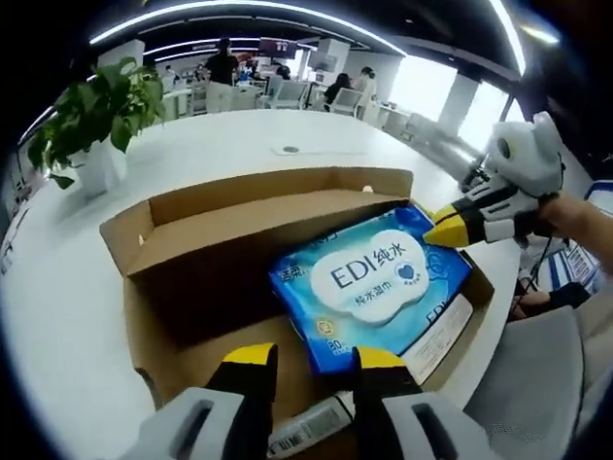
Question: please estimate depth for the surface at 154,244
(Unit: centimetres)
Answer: 14.7 centimetres.

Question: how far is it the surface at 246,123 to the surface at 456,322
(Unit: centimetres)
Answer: 79.4 centimetres.

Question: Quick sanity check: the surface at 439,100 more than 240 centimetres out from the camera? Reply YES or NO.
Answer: YES.

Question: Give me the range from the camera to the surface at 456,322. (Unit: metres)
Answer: 0.137 metres.

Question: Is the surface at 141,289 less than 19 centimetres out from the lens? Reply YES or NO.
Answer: YES.

